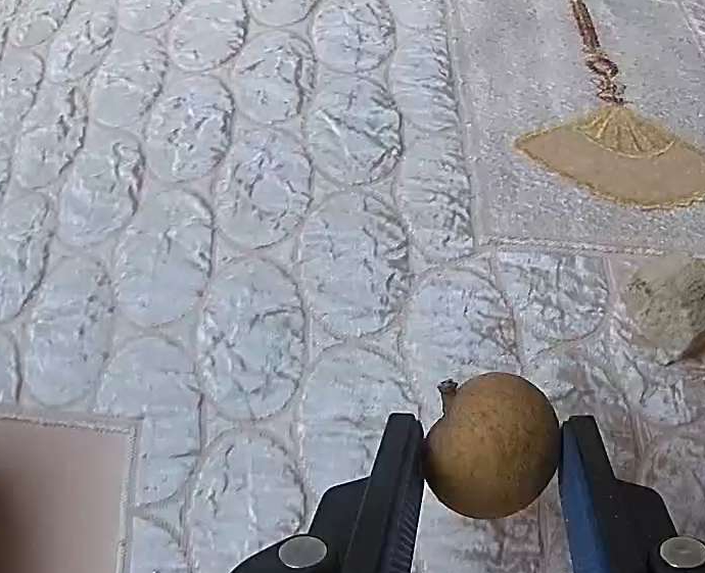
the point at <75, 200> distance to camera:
7.4 inches
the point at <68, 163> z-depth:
7.6 inches
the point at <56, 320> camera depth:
6.6 inches
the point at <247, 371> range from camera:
6.3 inches
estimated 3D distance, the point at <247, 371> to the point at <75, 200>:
3.3 inches
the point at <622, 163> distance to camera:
7.2 inches
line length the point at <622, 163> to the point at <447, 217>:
2.4 inches
